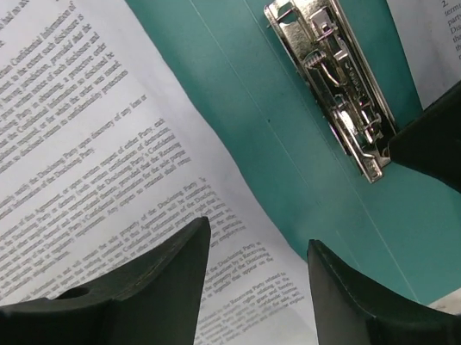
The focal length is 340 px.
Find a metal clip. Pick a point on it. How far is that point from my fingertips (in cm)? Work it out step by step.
Where the fingertips would meet: at (254, 248), depth ≈ 14.9 cm
Metal clip: at (309, 24), depth ≈ 15.1 cm
Forward = object depth - fingertip depth = 15.1 - 14.9 = 0.2 cm
Right of the fingertips ≈ 2.5 cm
Down from the fingertips ≈ -10.1 cm
Total distance = √(forward² + right² + down²) = √(0.2² + 2.5² + (-10.1)²) = 10.4 cm
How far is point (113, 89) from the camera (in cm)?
15.5
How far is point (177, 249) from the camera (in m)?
0.116
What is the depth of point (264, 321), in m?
0.209
